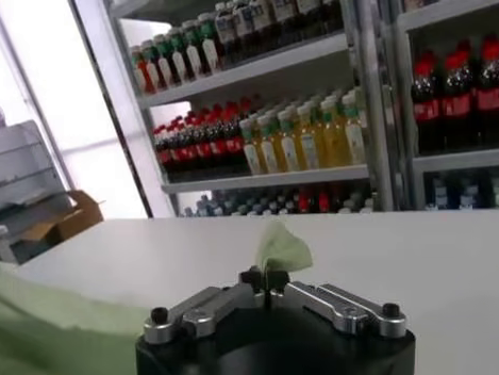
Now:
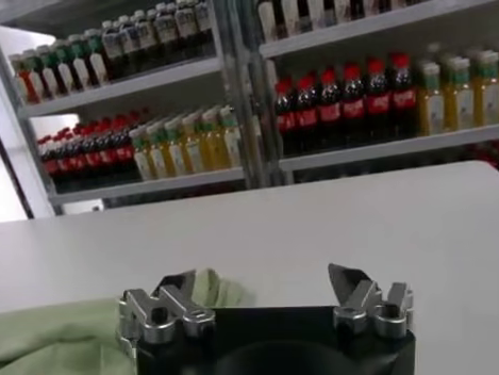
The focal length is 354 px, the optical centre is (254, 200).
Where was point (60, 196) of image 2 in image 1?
[172, 185]
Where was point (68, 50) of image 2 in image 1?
[182, 37]
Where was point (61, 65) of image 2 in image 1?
[175, 54]
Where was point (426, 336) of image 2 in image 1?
out of view
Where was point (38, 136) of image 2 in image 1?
[156, 125]
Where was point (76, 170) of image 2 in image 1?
[187, 161]
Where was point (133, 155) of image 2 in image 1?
[243, 147]
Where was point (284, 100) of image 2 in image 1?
[426, 83]
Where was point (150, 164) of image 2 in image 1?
[260, 157]
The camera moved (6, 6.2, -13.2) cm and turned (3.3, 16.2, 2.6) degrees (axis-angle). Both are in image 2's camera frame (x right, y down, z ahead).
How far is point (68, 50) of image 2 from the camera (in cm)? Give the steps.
Match in image 1: (182, 37)
Lens distortion: small
With the camera's turn undone = (182, 37) rotated by (-3.3, -16.2, -2.6) degrees = (64, 51)
Disparity in x = 64 - 68 = -4 px, too small to triangulate
Estimated depth: about 126.4 cm
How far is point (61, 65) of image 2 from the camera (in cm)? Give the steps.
Match in image 1: (175, 54)
Lens distortion: small
With the camera's turn undone = (175, 54) rotated by (-3.3, -16.2, -2.6) degrees = (56, 69)
Disparity in x = 56 - 61 = -5 px, too small to triangulate
Estimated depth: about 128.0 cm
